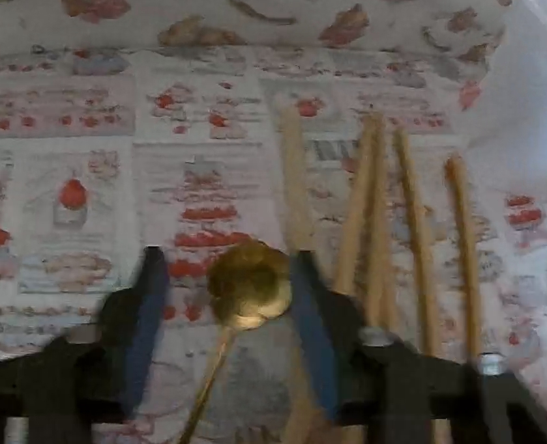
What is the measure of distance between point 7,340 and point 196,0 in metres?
0.15

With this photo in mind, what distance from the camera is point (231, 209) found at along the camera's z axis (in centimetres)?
15.0

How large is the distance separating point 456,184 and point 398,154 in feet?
0.12

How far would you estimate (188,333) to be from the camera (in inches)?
4.91

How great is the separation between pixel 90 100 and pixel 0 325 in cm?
10.0

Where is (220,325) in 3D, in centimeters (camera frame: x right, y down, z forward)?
(-1.7, 3.4, 12.9)

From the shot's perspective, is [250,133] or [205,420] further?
[250,133]

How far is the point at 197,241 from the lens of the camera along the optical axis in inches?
5.52

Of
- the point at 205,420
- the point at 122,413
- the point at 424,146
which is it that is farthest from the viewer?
the point at 424,146

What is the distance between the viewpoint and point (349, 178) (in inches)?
6.84

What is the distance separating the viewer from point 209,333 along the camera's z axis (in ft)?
0.42

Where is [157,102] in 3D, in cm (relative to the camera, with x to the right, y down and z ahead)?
(-5.0, -5.1, 16.2)

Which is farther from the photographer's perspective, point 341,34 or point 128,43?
point 341,34

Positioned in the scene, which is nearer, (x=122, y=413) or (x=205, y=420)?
(x=122, y=413)

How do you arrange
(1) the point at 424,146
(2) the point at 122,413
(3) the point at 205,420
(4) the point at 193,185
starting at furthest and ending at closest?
(1) the point at 424,146 > (4) the point at 193,185 > (3) the point at 205,420 > (2) the point at 122,413

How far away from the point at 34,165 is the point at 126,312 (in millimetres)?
84

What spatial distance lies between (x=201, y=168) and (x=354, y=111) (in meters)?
0.09

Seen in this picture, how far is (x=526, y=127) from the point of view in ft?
0.55

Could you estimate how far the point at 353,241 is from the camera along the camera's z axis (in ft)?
0.52

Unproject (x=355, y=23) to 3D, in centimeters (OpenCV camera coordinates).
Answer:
(4.8, -10.6, 19.7)

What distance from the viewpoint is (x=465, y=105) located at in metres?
0.20

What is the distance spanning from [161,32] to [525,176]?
0.20 metres

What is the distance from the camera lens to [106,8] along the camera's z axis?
14.1 cm
